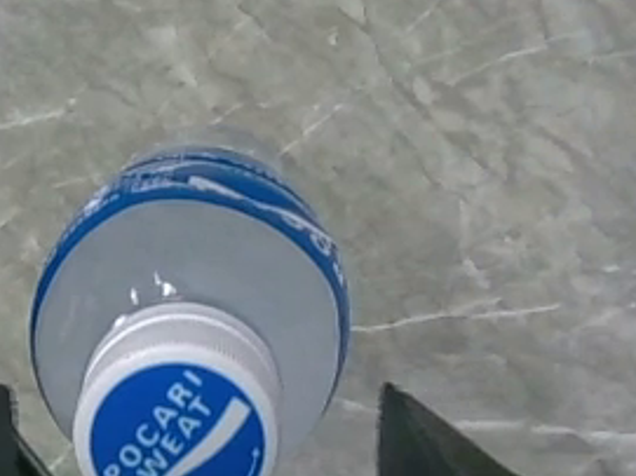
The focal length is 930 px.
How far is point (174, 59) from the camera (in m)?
0.318
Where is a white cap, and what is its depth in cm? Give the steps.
Location: (177, 409)
Opposite edges: (76, 411), (278, 421)
Span in the image = √((278 − 76)² + (421 − 411)²) = 202 px
Physical span ≈ 2.8 cm
Depth = focal length × physical span / span in the image = 930 × 2.8 / 202 = 12.9 cm
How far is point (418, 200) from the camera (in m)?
0.329
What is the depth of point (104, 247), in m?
0.166
